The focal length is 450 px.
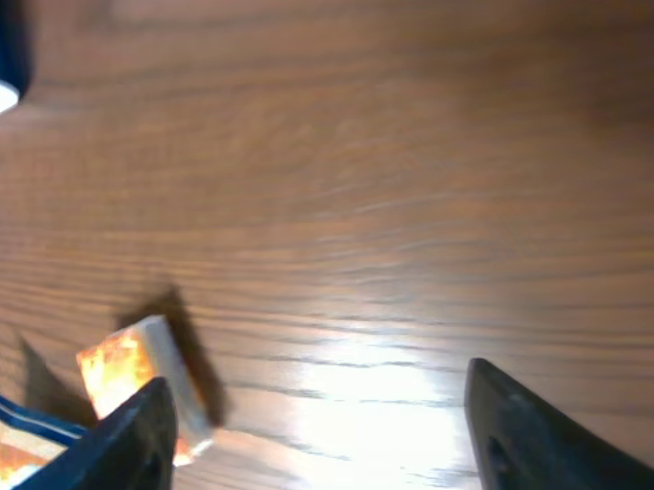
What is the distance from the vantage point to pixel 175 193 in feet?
0.75

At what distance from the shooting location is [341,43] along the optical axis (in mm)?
187

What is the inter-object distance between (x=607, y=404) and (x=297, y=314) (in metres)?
0.13

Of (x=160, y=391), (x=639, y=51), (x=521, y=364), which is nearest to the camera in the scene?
(x=160, y=391)

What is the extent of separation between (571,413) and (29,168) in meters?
0.31

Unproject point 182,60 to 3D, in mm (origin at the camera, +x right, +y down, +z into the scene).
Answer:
(-71, -91, 216)

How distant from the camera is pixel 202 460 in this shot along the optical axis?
251mm

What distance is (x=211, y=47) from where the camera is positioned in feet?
0.69

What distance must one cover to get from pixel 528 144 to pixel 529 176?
0.46 inches

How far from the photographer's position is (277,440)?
0.751 feet

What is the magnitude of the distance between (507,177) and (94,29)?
0.728 feet

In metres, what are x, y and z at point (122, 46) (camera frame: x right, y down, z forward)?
(-0.107, -0.104, 0.229)

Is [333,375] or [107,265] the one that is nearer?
[333,375]

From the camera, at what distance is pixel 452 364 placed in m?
0.19

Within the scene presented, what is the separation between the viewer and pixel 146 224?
9.46 inches

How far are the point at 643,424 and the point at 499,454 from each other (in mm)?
120

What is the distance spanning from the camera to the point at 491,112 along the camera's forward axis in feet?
0.56

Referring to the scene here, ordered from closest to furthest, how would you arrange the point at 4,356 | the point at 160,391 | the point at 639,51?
the point at 160,391, the point at 639,51, the point at 4,356

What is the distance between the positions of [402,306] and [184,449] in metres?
0.13

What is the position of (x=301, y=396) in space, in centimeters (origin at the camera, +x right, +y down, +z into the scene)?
(-1.3, 7.4, 21.9)

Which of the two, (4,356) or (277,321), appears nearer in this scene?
(277,321)

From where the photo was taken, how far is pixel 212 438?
9.50 inches

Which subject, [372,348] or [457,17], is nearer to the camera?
[457,17]
